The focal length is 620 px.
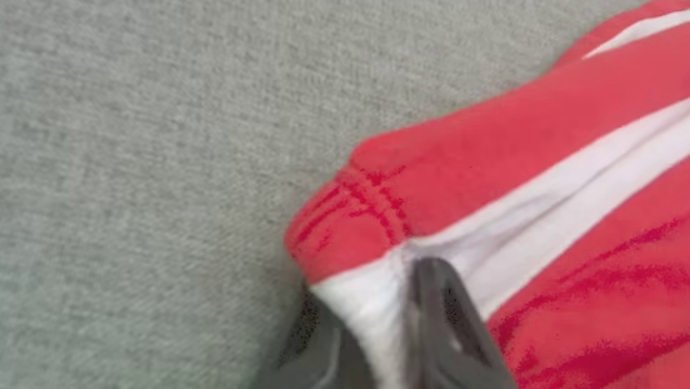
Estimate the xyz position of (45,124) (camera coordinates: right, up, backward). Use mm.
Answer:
(-49, 11, -100)

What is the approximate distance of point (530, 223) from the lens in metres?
0.117

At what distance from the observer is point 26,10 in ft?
0.359

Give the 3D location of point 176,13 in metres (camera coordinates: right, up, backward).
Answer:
(-0.033, 0.035, -0.121)

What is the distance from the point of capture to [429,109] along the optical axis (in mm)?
133

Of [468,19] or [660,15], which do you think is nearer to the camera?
[468,19]

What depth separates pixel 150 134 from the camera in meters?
0.106

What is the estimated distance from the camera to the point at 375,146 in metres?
0.113

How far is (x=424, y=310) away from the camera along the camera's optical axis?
87 mm

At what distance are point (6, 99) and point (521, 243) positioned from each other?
93 millimetres

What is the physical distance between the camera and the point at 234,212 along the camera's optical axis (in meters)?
0.105

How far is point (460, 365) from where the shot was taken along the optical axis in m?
0.076

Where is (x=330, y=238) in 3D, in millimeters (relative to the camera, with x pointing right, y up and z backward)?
(-2, -7, -98)

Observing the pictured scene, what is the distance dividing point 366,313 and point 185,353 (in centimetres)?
2.8

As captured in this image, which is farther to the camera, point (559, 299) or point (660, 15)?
point (660, 15)

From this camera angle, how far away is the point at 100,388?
0.279 feet

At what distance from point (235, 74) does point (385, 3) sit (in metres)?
0.046

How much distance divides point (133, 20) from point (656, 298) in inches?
4.66

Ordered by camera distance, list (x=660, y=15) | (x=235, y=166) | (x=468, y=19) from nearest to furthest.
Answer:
1. (x=235, y=166)
2. (x=468, y=19)
3. (x=660, y=15)

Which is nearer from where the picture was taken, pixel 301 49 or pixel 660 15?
pixel 301 49

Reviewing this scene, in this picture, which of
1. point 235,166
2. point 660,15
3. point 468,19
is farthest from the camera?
point 660,15

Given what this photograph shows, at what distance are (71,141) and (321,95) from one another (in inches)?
1.87
